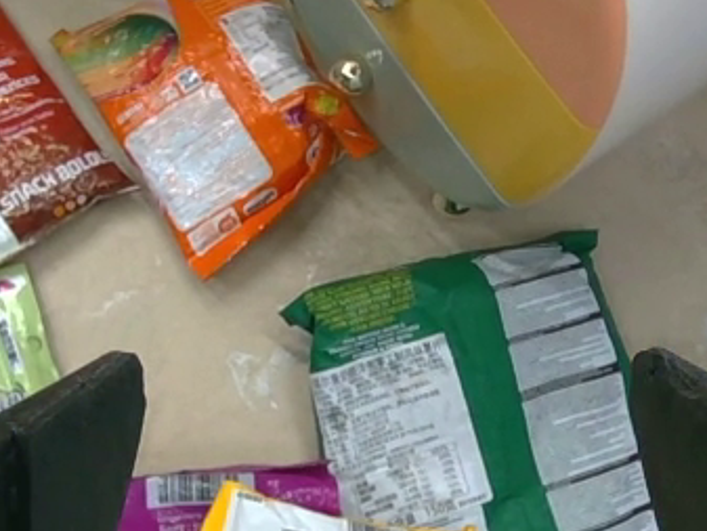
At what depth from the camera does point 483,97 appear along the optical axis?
360 mm

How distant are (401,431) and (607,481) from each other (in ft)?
0.382

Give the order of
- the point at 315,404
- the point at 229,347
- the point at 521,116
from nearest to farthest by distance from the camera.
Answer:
the point at 521,116, the point at 315,404, the point at 229,347

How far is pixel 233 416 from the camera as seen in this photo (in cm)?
43.4

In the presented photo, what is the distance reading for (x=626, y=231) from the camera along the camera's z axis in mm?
507

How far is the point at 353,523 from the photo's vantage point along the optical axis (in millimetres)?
359

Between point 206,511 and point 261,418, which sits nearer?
point 206,511

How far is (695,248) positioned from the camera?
0.512 metres

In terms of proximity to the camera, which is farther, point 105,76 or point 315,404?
point 105,76

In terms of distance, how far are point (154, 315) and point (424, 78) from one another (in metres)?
0.188

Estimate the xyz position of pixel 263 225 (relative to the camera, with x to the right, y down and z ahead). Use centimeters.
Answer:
(-4.7, -2.1, 43.8)

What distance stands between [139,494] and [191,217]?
14.9 cm

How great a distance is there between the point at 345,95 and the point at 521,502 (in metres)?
0.243

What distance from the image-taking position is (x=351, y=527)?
357 mm

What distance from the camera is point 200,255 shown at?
1.440ft

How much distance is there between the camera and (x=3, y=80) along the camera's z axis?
446 mm

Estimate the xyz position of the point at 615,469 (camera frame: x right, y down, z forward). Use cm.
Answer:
(14.2, 11.0, 43.8)

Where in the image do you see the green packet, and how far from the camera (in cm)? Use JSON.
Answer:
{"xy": [494, 435], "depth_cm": 42.8}
